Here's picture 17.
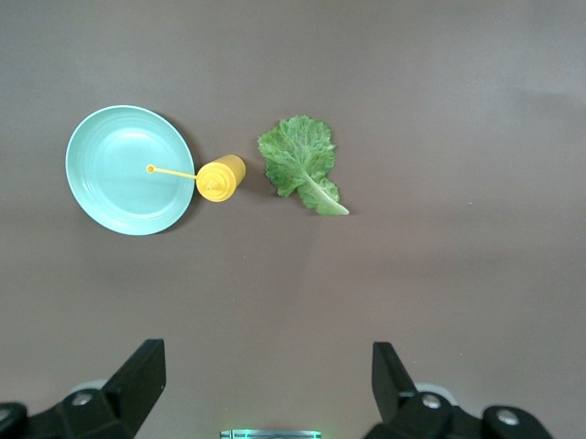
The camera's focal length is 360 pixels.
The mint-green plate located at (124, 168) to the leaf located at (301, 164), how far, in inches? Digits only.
11.1
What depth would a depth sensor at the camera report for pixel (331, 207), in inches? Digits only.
21.7
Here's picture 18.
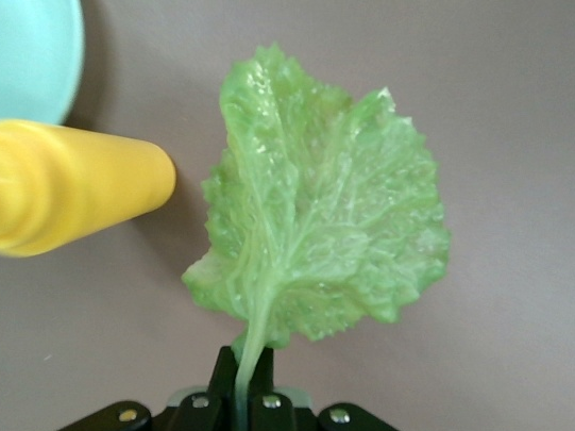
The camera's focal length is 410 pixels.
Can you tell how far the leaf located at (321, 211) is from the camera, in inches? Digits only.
5.9
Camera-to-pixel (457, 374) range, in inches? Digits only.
11.3
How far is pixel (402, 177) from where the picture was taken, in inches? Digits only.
6.0
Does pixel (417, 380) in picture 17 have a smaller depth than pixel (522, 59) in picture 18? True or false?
false
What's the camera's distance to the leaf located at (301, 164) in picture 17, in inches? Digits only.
21.1
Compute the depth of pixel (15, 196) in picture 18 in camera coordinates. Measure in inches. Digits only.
4.8
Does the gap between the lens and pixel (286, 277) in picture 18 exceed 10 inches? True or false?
false
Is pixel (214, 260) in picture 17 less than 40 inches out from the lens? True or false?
true
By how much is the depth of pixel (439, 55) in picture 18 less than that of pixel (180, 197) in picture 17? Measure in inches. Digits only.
11.5
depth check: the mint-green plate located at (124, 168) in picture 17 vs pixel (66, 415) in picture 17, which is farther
mint-green plate located at (124, 168) in picture 17
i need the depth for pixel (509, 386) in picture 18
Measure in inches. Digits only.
11.3
